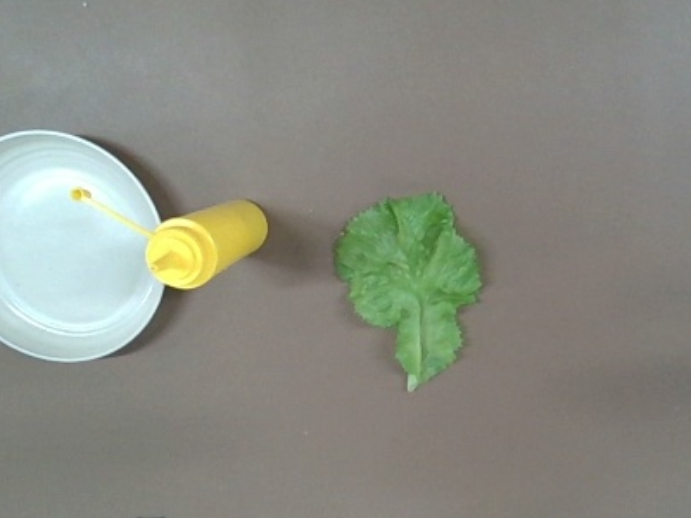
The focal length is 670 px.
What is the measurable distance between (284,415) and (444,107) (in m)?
0.309

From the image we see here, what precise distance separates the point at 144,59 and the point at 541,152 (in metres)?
0.337

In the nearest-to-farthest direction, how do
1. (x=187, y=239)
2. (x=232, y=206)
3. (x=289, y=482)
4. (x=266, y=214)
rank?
1. (x=187, y=239)
2. (x=232, y=206)
3. (x=266, y=214)
4. (x=289, y=482)

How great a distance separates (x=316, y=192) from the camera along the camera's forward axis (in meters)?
0.578

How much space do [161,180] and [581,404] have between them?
0.417 meters

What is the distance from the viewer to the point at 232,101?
1.887 feet

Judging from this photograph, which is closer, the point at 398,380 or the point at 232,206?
the point at 232,206

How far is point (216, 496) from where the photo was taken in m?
0.642

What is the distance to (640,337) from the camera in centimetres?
55.6

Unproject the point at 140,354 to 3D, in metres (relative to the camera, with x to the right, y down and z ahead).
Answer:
(-0.185, 0.088, 0.628)

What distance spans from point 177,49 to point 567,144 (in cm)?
33.0

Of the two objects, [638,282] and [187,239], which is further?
[638,282]

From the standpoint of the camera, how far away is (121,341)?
1.972ft

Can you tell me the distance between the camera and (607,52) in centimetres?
52.2

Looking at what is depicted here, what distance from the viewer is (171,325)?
61.8 cm

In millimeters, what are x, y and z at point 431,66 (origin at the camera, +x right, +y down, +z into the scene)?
(70, -156, 546)

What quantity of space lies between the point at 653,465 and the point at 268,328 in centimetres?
37.1

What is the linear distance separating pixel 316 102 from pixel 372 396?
26.0 centimetres

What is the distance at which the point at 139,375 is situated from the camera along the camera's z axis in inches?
24.86

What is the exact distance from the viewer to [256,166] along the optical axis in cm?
58.2

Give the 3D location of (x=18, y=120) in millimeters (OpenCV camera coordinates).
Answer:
(-277, -118, 606)

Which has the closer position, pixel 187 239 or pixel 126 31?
pixel 187 239

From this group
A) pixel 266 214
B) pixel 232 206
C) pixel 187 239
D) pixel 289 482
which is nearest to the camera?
pixel 187 239
